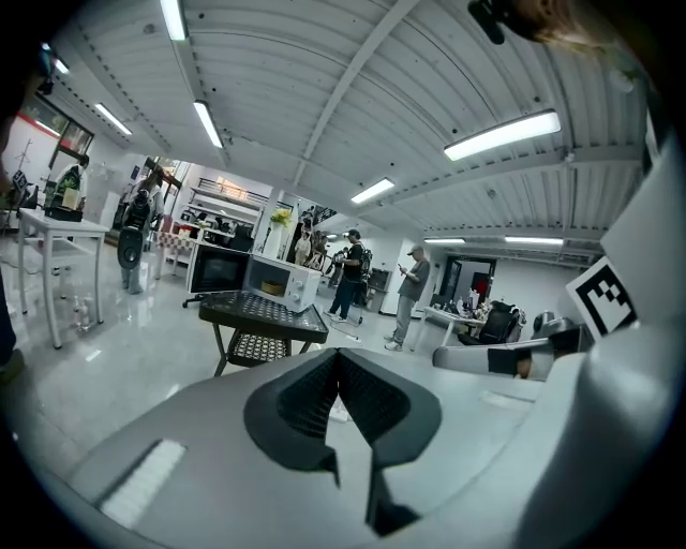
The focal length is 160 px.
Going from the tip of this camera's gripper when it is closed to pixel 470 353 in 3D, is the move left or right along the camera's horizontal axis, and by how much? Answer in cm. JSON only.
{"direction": "right", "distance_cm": 10.8}

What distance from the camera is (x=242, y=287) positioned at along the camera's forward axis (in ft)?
3.060

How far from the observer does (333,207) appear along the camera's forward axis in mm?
4448

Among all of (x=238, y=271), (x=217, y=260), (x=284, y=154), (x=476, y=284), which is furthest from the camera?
(x=476, y=284)

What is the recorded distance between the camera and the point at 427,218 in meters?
3.841

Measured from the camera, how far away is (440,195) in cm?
269.3

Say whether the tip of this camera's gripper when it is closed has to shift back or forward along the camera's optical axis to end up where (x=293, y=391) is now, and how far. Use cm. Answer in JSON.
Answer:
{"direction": "back", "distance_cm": 5.1}

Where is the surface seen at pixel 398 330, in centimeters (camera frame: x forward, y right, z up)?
(238.9, 91.3, -91.1)

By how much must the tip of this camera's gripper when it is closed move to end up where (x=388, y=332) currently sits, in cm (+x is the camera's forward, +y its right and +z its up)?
(296.4, 96.4, -115.4)

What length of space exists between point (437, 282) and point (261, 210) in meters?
5.677

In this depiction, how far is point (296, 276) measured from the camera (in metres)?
0.865

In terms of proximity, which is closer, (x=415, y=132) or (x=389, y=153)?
(x=415, y=132)

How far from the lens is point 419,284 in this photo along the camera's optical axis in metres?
2.284

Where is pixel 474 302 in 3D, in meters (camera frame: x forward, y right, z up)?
(2.803, 2.816, -0.627)

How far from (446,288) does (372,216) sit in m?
3.430

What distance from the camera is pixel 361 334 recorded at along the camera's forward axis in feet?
8.834

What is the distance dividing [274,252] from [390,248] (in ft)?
14.238

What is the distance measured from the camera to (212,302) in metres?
0.635

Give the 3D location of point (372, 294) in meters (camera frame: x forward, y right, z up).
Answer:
(4.778, 0.967, -0.639)

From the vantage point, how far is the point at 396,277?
455.5 centimetres

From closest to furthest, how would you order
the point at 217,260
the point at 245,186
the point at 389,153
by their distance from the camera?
1. the point at 217,260
2. the point at 389,153
3. the point at 245,186

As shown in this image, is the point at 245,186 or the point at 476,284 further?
the point at 476,284

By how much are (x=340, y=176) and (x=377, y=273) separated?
296.1 cm

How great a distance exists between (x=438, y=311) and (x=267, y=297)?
2593 mm

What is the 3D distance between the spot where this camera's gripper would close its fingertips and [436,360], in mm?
97

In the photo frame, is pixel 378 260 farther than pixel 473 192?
Yes

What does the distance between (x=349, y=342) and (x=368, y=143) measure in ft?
9.735
